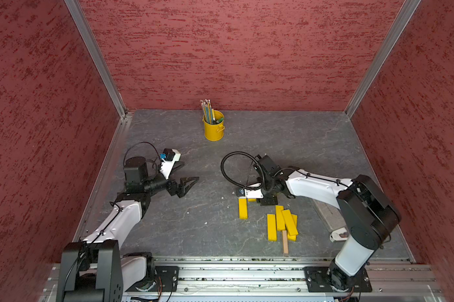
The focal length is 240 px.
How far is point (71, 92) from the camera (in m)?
0.87
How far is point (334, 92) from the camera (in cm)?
117.4
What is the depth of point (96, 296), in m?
0.41
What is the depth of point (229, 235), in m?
0.84
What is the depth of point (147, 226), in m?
0.87
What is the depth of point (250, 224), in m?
0.87
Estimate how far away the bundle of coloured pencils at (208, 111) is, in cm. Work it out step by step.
Physical span ≈ 11.4 cm
Edges: (205, 98), (210, 124)
Span in pixels = √((210 − 205)² + (124 − 98)²) = 26 px
Distance = focal length × physical span / span in pixels = 240 × 11.4 / 26 = 105.2 cm
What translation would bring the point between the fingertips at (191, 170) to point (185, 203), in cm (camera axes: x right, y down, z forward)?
-3.7, 14.1, 8.6
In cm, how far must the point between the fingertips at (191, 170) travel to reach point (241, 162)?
28.2
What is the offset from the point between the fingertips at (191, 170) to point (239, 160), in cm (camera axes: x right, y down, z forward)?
18.4, -1.2, 21.9
